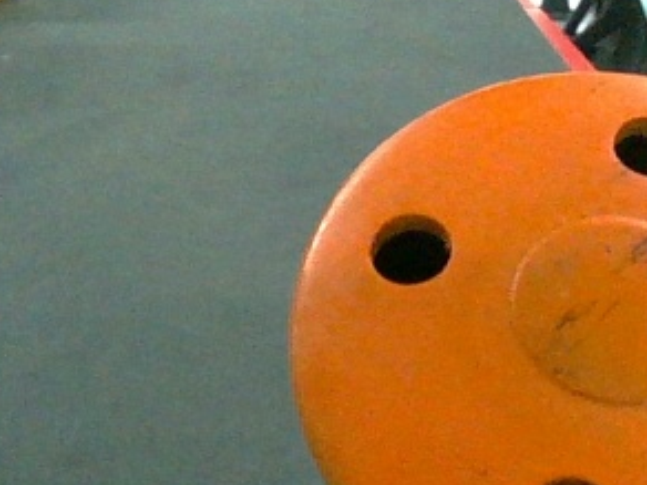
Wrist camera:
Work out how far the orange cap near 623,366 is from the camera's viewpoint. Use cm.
6.0 centimeters
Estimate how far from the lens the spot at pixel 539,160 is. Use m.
0.067 meters
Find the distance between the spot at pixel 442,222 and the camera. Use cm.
6.6 centimeters
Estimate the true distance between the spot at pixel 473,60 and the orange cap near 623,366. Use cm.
101.4 centimeters
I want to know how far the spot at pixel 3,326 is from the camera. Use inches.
22.1 inches
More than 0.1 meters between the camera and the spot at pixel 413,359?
nope
